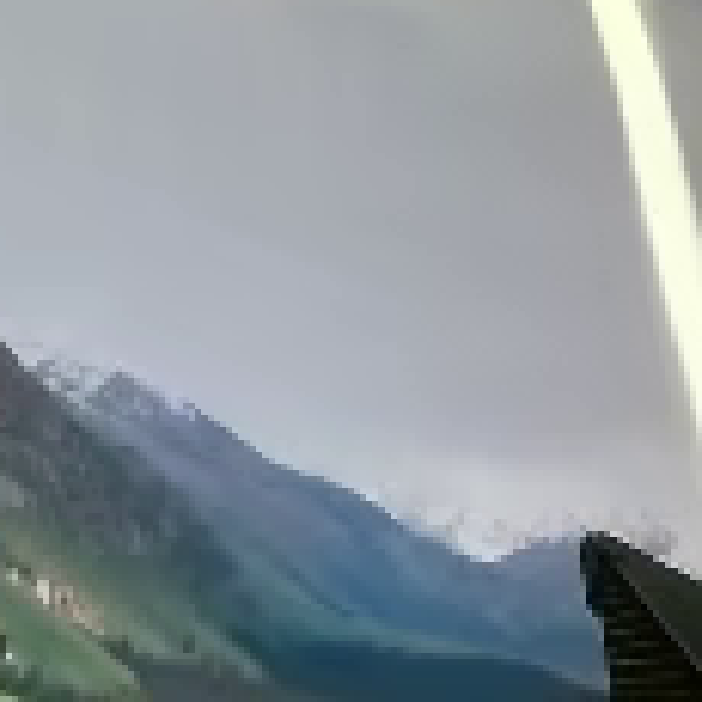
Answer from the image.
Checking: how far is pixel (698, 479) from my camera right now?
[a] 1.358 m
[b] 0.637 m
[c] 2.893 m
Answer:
b
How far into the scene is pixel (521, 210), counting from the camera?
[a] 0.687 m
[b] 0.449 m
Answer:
a
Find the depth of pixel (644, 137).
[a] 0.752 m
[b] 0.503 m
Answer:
a
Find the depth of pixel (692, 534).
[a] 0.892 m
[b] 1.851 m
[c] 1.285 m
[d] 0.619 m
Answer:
d
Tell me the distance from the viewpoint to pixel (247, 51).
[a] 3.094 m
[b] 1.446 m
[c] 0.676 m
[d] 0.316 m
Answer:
c
